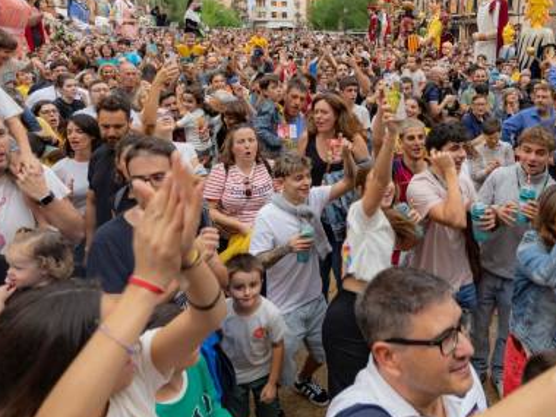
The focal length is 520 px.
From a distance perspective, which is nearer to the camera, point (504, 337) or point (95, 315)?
point (95, 315)

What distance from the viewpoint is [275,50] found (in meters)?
17.0

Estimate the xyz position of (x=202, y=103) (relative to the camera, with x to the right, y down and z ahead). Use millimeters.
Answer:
(-883, -1306, 6657)

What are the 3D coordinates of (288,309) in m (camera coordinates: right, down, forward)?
(0.09, 0.66, 3.50)

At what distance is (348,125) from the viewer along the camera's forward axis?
4728mm

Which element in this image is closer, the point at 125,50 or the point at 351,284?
the point at 351,284

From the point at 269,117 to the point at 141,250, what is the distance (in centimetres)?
505

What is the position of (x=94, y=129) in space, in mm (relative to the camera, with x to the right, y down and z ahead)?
(-1360, -611, 4274)

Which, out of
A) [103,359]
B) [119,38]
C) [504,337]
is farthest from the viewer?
[119,38]

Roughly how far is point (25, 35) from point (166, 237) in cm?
929

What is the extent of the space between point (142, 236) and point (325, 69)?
936 centimetres

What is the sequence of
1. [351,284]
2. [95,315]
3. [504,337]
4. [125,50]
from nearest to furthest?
[95,315]
[351,284]
[504,337]
[125,50]

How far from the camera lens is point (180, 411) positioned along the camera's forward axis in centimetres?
196

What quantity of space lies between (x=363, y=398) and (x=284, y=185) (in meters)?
2.14

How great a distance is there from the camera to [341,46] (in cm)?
2337

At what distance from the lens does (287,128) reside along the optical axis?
20.0ft

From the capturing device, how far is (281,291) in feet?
11.6

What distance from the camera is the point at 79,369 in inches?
43.6

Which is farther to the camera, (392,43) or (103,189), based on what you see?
(392,43)

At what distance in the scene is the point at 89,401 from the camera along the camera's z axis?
1.11m

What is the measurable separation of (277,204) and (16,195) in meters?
1.46

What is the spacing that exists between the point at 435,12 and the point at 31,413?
16058 millimetres

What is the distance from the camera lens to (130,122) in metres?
4.54
